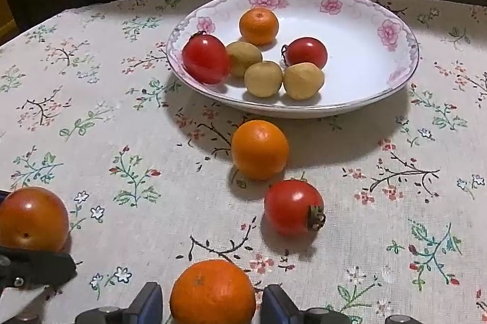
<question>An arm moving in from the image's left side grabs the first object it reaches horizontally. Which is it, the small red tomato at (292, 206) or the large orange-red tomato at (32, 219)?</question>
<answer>The large orange-red tomato</answer>
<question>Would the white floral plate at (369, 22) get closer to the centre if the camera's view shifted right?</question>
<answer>Yes</answer>
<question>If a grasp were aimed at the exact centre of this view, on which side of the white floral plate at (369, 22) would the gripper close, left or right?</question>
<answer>Left</answer>
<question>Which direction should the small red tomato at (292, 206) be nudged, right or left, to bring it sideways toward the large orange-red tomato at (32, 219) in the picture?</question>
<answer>Left</answer>
